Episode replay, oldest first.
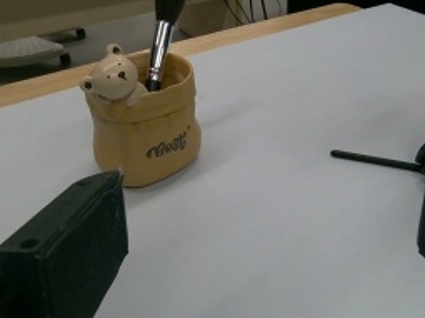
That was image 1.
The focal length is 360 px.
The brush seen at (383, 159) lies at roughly 29.6 cm from the camera.
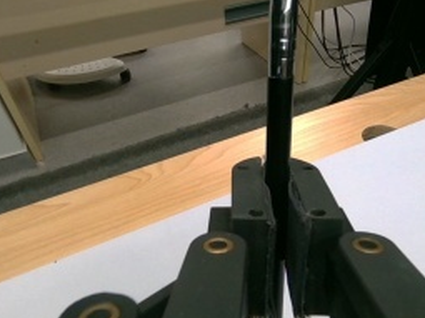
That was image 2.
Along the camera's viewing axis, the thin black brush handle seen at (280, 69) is 8.6 cm out.
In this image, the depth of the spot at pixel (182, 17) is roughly 131.4 cm.
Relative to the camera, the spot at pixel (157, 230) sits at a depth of 29.1 cm.
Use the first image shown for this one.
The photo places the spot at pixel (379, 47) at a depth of 48.4 cm.
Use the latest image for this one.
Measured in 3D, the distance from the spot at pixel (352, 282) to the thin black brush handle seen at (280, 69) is 5.0 cm.
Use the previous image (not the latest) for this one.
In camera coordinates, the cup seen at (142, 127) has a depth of 25.2 cm.
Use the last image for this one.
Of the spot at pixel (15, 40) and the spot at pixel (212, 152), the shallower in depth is the spot at pixel (212, 152).
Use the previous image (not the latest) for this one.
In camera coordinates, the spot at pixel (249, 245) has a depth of 23.8 cm.
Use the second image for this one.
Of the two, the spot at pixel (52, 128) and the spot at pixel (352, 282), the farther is the spot at pixel (52, 128).
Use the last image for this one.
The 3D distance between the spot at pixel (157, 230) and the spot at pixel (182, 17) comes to 116.9 cm.
